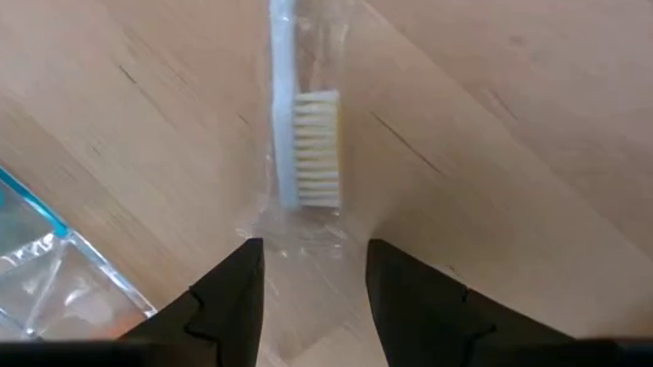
### what in-plane offset gets the end effector aligned with the wrapped toothbrush at x=302, y=143 in the wrist cam view
Give it in centimetres. Just the number. Count right and down as positive. It may not be in the frame, in which case answer "N/A".
[-0.5, -3.1]

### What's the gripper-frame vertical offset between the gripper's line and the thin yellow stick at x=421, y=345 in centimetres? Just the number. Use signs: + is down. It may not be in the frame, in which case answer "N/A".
N/A

